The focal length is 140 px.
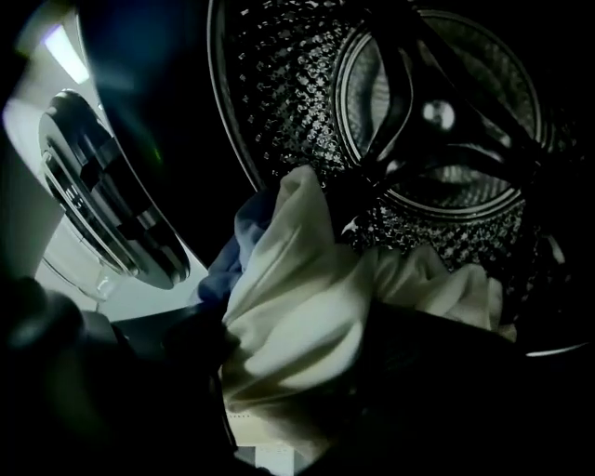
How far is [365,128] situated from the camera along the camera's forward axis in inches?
11.20

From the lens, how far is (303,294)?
7.2cm

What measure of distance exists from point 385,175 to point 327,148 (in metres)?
0.174

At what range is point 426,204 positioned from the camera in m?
0.295

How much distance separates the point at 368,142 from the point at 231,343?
1.472 feet

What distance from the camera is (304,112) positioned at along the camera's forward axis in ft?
0.827

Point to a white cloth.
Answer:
(306,278)

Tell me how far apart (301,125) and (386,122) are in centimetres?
19.7

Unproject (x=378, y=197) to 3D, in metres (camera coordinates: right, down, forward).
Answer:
(0.229, -0.113, 0.362)

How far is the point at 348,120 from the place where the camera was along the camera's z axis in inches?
11.57

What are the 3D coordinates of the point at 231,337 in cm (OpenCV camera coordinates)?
(-3.7, 5.5, 6.4)

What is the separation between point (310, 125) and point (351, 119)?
4.66 inches

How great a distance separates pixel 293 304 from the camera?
2.80 inches

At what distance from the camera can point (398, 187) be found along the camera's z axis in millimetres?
329

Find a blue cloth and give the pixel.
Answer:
[223,271]

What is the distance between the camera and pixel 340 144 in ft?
1.096
